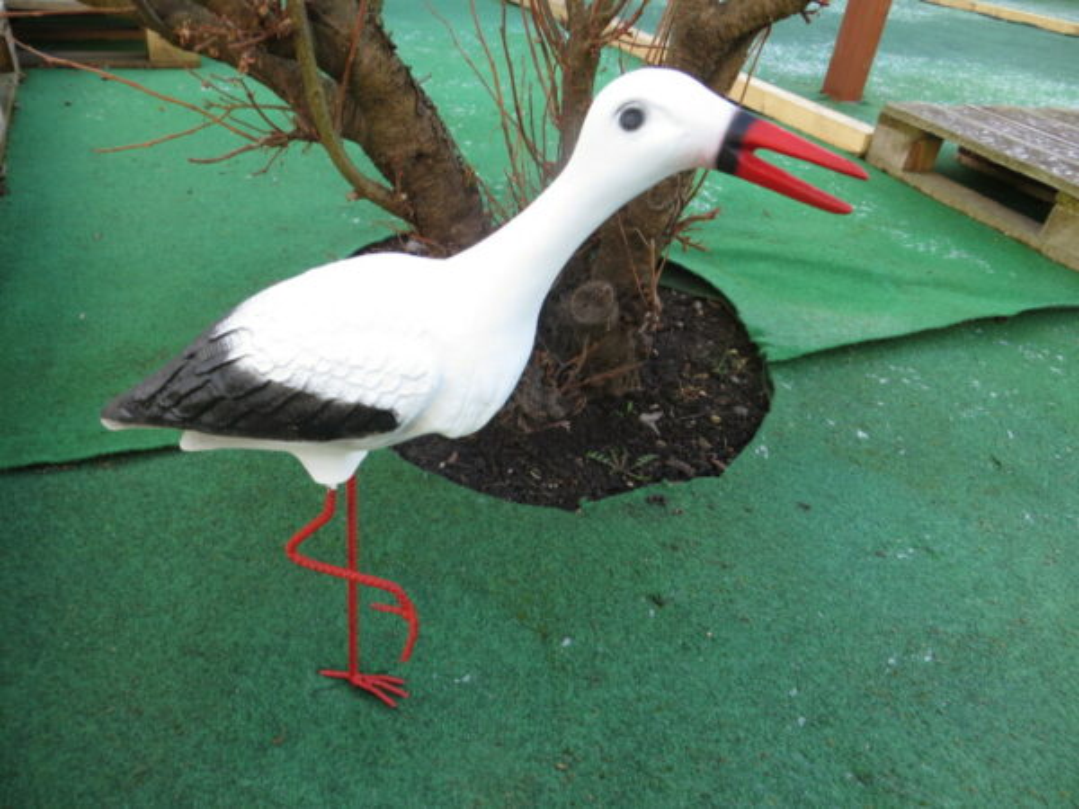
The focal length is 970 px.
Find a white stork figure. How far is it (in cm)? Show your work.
Location: (437, 317)
Opposite edges: (184, 446), (745, 112)
Apparent size = √((745 − 184)² + (446 − 112)²) = 653 px
Actual size ≈ 54.0 cm
Depth = focal length × actual size ÷ apparent size = 970 × 54.0 ÷ 653 = 80.2 cm
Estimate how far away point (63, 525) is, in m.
1.16
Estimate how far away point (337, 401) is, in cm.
79.0
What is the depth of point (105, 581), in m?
1.10
